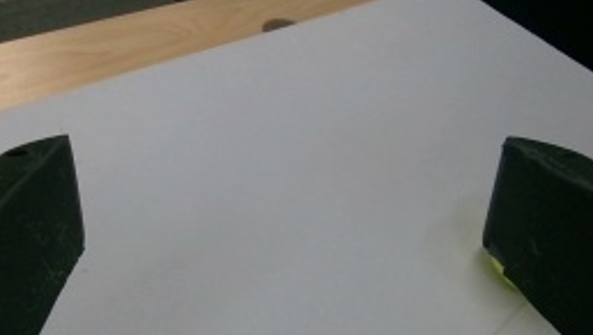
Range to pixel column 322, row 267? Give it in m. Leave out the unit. 0.295
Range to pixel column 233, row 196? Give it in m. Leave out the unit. 0.316
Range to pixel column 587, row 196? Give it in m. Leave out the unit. 0.079
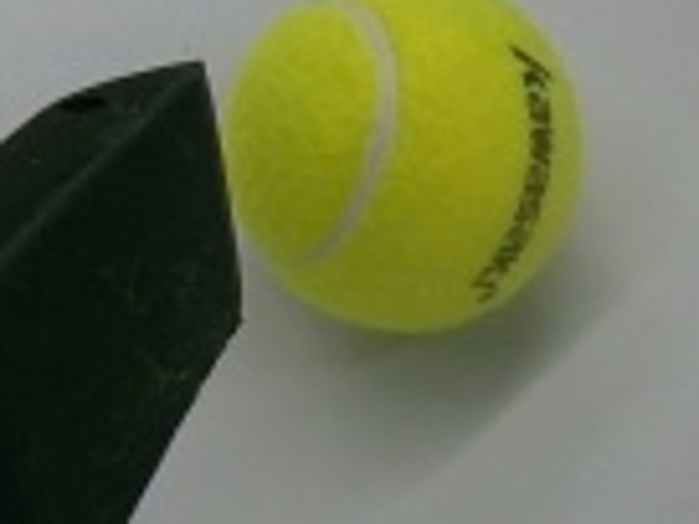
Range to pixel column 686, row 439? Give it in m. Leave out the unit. 0.211
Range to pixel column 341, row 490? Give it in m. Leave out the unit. 0.214
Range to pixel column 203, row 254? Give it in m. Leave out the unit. 0.097
